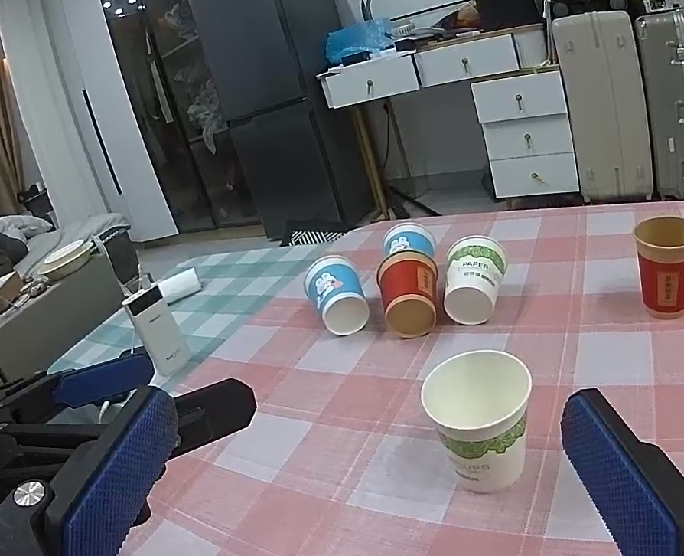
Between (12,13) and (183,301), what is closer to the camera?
(183,301)

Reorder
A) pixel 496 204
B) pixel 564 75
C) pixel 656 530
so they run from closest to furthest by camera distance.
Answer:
pixel 656 530 → pixel 564 75 → pixel 496 204

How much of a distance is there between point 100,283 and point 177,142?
1.686 metres

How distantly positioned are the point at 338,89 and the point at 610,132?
112.3cm

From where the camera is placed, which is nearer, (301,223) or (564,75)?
(564,75)

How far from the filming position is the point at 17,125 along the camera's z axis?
12.341 ft

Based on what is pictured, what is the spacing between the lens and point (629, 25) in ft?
4.043

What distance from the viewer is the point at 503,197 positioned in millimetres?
1842

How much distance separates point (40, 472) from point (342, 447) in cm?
31.0

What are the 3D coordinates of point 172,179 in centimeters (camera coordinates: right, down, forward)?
(-108.6, -61.9, 282.4)

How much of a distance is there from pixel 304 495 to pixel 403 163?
2256mm

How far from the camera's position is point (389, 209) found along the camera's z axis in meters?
2.321

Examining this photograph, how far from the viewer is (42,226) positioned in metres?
2.299

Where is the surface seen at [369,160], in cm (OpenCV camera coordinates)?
(13.4, -57.1, 224.1)

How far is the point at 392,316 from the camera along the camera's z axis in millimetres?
503

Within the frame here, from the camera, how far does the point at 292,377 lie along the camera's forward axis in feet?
1.678

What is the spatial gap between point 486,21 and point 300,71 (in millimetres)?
843

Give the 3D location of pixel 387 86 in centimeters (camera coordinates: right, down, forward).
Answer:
(17.8, -76.8, 178.2)

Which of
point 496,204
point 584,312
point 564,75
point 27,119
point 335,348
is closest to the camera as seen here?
point 584,312

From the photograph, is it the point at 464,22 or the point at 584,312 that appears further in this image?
the point at 464,22

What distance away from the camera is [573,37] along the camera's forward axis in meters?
1.363

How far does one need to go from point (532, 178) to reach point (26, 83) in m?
3.273

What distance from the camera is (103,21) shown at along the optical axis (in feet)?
7.894
